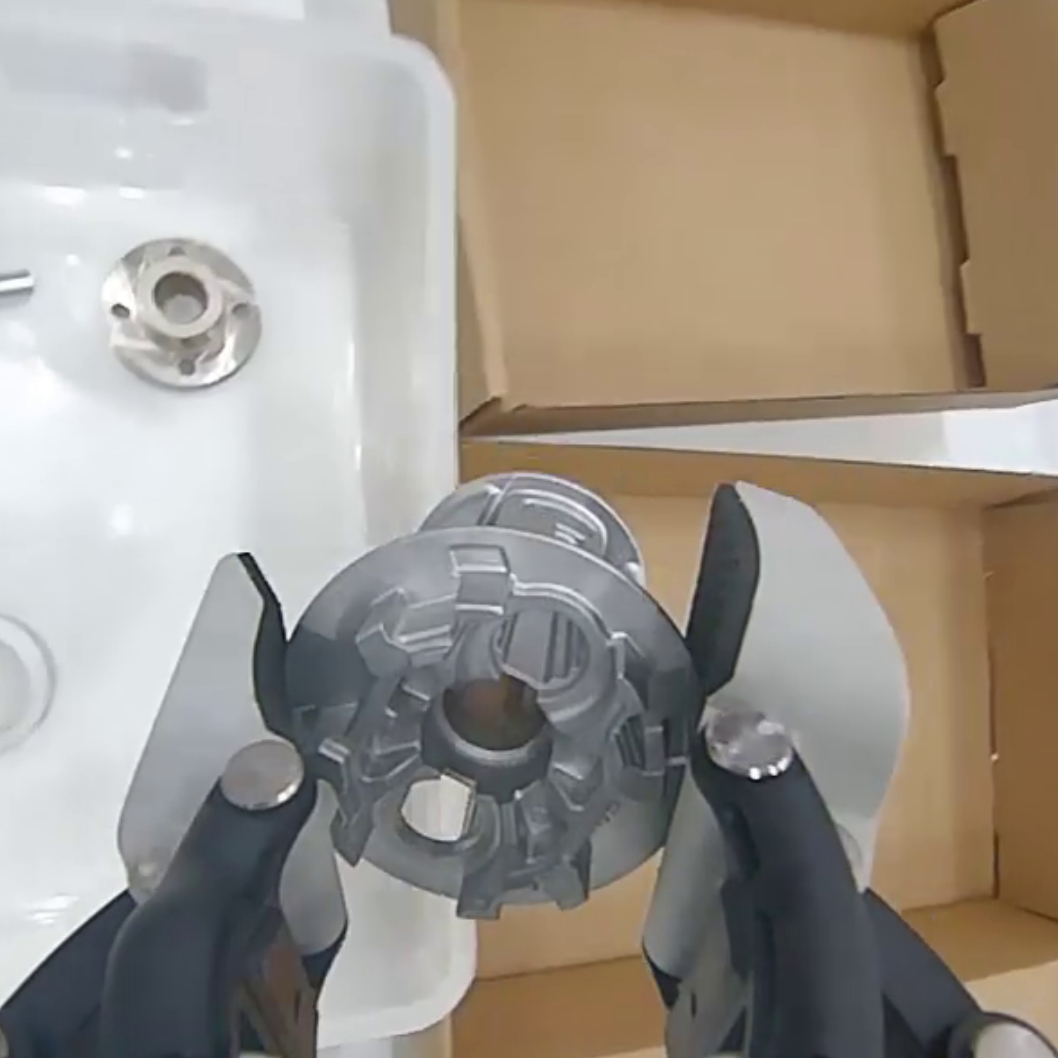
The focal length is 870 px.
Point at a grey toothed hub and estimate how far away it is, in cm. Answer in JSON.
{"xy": [495, 657], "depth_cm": 11.0}
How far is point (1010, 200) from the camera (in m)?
0.41
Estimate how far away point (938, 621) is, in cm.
42.8
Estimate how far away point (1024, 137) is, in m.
0.41
